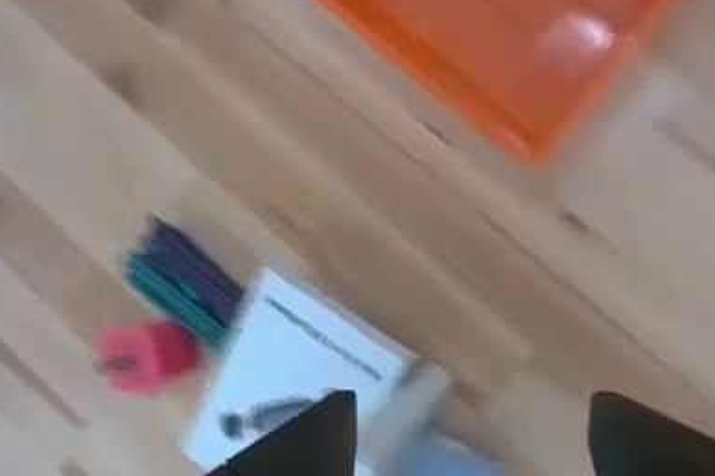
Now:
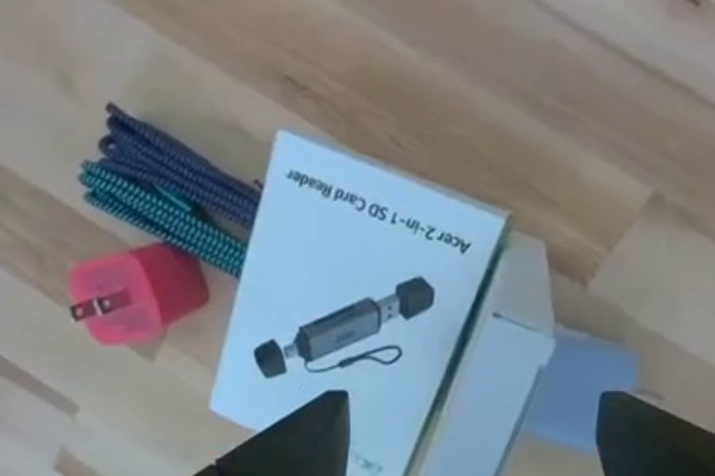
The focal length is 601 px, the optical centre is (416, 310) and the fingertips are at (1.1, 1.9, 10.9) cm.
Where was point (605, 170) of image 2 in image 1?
[503, 331]
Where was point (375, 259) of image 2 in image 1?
[315, 371]
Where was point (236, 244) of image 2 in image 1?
[223, 330]
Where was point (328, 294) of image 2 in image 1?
[280, 385]
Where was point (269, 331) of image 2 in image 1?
[234, 404]
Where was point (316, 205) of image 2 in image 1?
[281, 324]
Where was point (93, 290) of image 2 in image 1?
[113, 348]
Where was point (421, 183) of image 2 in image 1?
[356, 326]
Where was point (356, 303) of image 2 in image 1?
[298, 399]
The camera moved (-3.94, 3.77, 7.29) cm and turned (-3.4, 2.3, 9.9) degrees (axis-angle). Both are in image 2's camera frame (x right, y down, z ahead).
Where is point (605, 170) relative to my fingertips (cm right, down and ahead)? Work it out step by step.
Match in image 1: (503, 331)
Lens distortion: small
Without the rotation = (503, 331) rotated by (3.4, -2.3, -9.9) degrees = (478, 282)
Disparity in x = 478 - 605 = -127 px
Pixels from centre = 478 - 416 = 62 px
Depth = (focal length * move right - pixels from centre * move ahead) / disparity = (601 * (-3.94) - 62 * 7.29) / (-127) = (-2367.94 - 451.98) / (-127) = -2819.92 / (-127) = 22.2 cm
Right of the camera = (x - centre x) * depth / focal length = (605 - 416) * 22.2 / 601 = 7.0 cm
Down from the camera = (y - centre y) * depth / focal length = (170 - 310) * 22.2 / 601 = -5.2 cm
From the fingertips = (right, down, depth) - fingertips = (7.0, -5.2, 22.2) - (1.1, 1.9, 10.9) = (5.9, -7.1, 11.3) cm
Would closing now pinch that exact spot? no
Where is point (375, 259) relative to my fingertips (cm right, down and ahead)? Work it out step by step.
Match in image 1: (315, 371)
Lens distortion: small
Without the rotation = (315, 371) rotated by (3.4, -2.3, -9.9) degrees = (300, 354)
Disparity in y = 354 - 259 = 95 px
Pixels from centre = 354 - 310 = 44 px
Depth = (focal length * move down - pixels from centre * move ahead) / disparity = (601 * 3.77 - 44 * 7.29) / 95 = (2265.77 - 320.76) / 95 = 1945.01 / 95 = 20.5 cm
Right of the camera = (x - centre x) * depth / focal length = (375 - 416) * 20.5 / 601 = -1.4 cm
Down from the camera = (y - centre y) * depth / focal length = (259 - 310) * 20.5 / 601 = -1.7 cm
From the fingertips = (right, down, depth) - fingertips = (-1.4, -1.7, 20.5) - (1.1, 1.9, 10.9) = (-2.5, -3.6, 9.6) cm
Would closing now pinch that exact spot? no
